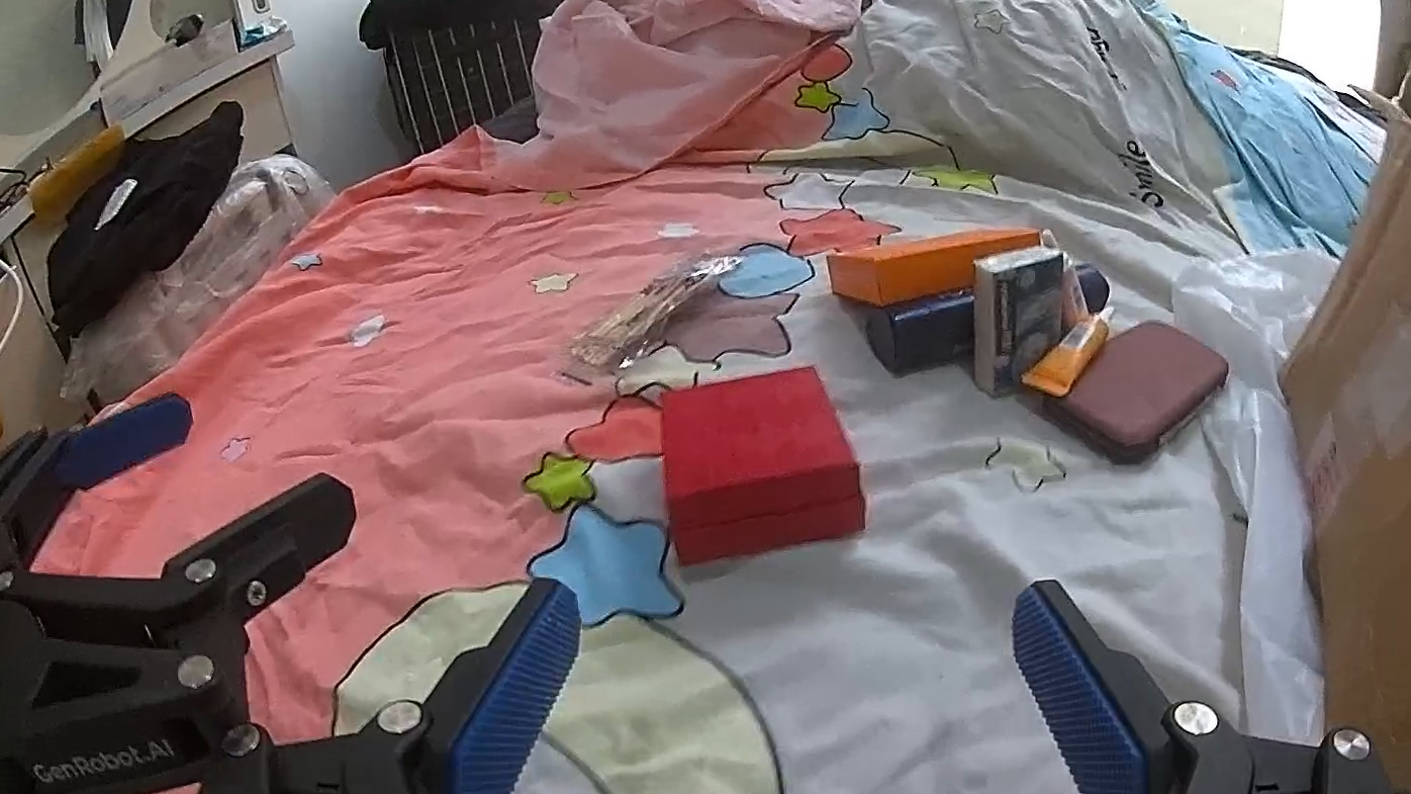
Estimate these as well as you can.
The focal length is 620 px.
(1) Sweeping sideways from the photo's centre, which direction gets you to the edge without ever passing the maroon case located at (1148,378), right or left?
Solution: left
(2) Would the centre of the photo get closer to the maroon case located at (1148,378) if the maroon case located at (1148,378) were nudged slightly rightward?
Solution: no
